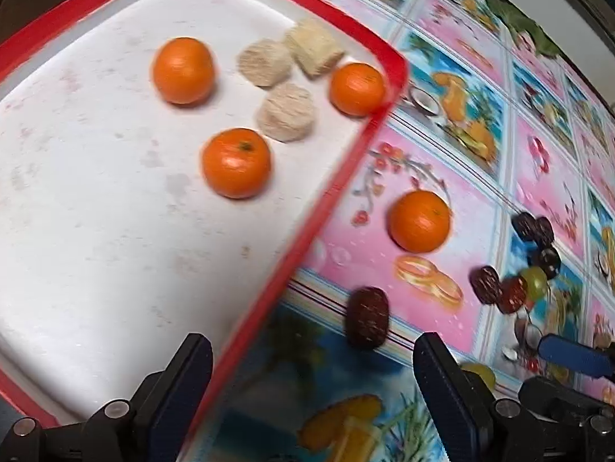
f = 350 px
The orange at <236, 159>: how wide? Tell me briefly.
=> The span of the orange at <236, 159> from edge to edge is 0.033 m.
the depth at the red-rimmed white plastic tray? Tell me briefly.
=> The camera sees the red-rimmed white plastic tray at a depth of 0.132 m.
